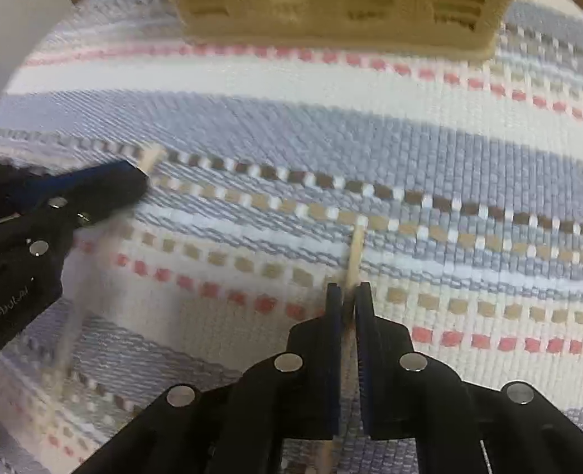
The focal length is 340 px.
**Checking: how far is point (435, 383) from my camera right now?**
About 7.0 cm.

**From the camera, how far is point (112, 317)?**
The camera is 15.7 cm from point (112, 317).

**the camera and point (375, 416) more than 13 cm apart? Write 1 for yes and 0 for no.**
0

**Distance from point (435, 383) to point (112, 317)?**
My estimate is 15.2 cm.

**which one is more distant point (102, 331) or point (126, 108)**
Point (126, 108) is deeper.

